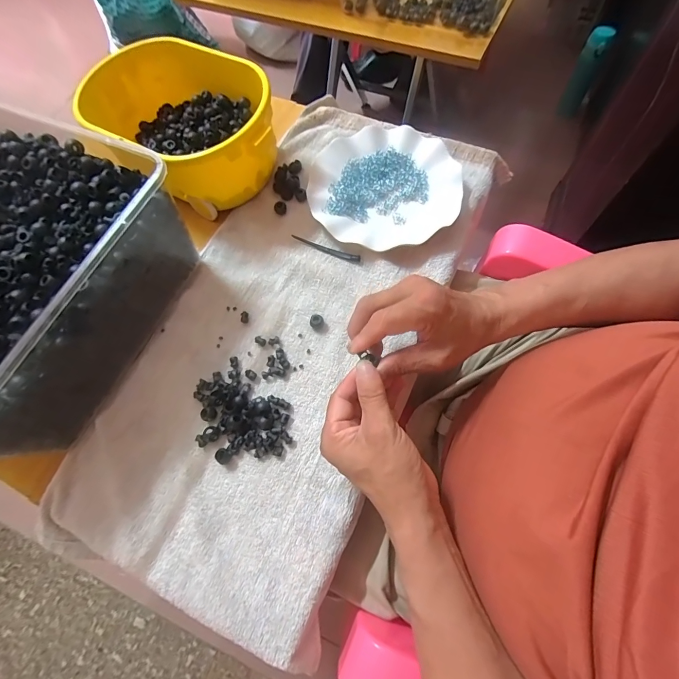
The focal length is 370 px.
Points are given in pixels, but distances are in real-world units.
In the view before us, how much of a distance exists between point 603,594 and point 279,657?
251 mm

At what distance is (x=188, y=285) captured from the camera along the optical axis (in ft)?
1.440

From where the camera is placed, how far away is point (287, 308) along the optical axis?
0.417 meters

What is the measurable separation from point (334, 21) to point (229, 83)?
29.2cm

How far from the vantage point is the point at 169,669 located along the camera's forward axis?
712 mm

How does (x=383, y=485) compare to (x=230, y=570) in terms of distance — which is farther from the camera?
(x=230, y=570)

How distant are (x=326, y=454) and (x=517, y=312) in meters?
0.209

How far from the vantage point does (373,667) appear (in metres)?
0.316

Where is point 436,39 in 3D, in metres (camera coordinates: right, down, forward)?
(0.153, -0.474, 0.577)

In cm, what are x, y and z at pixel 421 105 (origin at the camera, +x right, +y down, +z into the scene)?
(28.9, -82.3, 128.9)

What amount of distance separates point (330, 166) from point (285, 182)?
0.061 metres

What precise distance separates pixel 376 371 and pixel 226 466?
18.0 centimetres

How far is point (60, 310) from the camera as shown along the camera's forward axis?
11.46 inches

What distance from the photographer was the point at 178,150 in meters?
0.460

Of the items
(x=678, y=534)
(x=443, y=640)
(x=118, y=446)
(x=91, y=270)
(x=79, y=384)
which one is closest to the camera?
(x=678, y=534)

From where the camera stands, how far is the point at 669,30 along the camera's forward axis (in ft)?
1.917

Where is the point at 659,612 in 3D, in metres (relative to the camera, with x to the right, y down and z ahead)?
(0.154, 0.131, 0.175)

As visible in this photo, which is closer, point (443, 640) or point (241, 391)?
point (443, 640)

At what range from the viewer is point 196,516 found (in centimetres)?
34.6

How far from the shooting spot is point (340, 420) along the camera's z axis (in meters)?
0.309

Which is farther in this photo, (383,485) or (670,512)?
(383,485)

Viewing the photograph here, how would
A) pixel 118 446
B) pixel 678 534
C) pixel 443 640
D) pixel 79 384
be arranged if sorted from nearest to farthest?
pixel 678 534, pixel 443 640, pixel 79 384, pixel 118 446

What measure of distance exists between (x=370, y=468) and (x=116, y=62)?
22.07 inches
